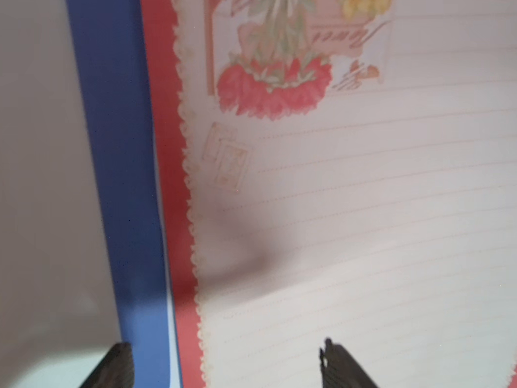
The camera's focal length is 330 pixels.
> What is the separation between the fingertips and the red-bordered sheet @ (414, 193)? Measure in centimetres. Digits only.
8.4
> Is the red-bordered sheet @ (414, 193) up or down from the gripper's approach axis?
up
